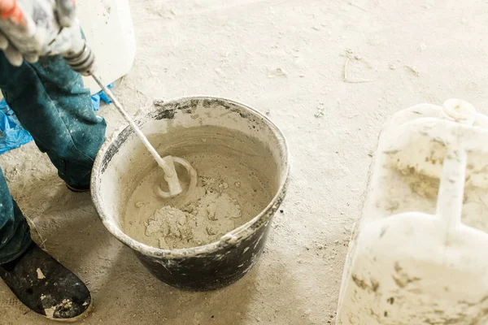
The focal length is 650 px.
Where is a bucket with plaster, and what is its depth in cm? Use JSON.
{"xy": [205, 210], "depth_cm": 142.4}
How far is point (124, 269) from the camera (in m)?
1.43
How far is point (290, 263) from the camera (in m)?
1.43
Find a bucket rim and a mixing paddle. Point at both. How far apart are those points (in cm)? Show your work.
Bucket rim: pixel (225, 238), depth ≈ 115.2 cm
Mixing paddle: pixel (161, 162), depth ≈ 134.6 cm
Offset across the image ≈ 19.3 cm
Depth offset = 134.6 - 115.2 = 19.4 cm
Distance = √(offset across the image² + depth offset²) = √(19.3² + 19.4²) = 27.4 cm
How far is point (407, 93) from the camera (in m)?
1.76
